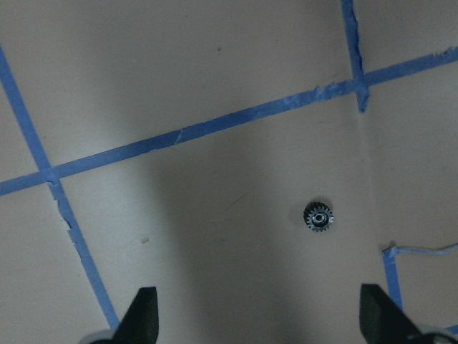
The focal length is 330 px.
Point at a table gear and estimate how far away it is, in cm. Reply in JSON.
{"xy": [319, 217], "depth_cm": 25.3}
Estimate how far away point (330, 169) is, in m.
0.24
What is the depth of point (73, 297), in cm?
26.4
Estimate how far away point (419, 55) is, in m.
0.23
